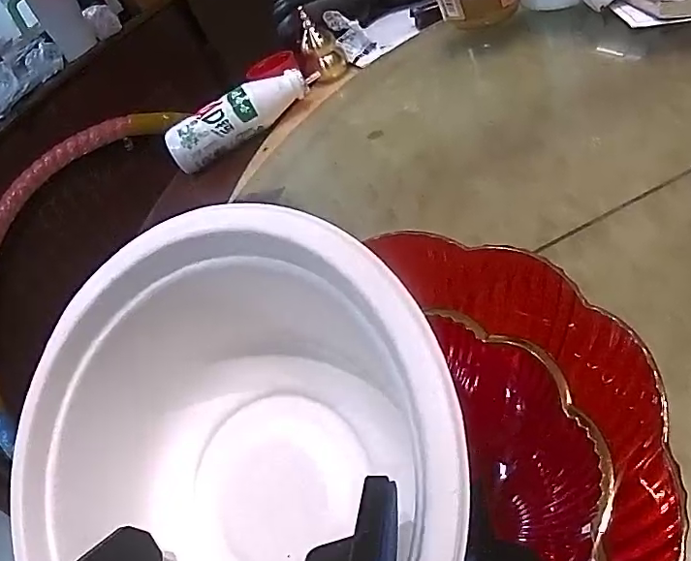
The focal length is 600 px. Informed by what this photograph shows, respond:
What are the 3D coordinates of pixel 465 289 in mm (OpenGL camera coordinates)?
(40, -3, -199)

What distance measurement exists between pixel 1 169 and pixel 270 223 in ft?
3.71

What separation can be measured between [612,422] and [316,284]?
84 millimetres

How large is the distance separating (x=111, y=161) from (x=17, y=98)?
25.7cm

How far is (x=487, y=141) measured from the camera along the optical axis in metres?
0.39

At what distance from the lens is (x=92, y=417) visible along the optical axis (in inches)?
6.38

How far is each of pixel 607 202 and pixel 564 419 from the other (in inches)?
7.40

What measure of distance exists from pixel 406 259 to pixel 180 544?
0.404 feet

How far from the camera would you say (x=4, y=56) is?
1092 mm

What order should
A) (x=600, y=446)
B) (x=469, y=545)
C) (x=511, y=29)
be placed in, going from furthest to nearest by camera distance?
(x=511, y=29), (x=600, y=446), (x=469, y=545)

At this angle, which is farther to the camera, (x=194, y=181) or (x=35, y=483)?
(x=194, y=181)

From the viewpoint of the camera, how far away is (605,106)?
371 mm

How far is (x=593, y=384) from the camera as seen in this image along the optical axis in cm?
15.2

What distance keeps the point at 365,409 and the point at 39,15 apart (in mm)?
1314

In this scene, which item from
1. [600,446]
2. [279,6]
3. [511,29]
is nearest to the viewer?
[600,446]

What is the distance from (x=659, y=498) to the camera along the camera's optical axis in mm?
117

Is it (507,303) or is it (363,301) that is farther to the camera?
(507,303)

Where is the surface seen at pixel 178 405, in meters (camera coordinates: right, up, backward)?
(-0.050, -0.036, -0.171)

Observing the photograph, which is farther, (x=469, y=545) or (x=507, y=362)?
(x=507, y=362)

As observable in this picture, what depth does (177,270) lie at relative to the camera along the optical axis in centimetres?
15.2

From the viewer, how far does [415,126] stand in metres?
0.44

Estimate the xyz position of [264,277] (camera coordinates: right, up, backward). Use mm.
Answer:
(-20, 1, -145)

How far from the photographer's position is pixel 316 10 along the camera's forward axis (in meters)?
0.61
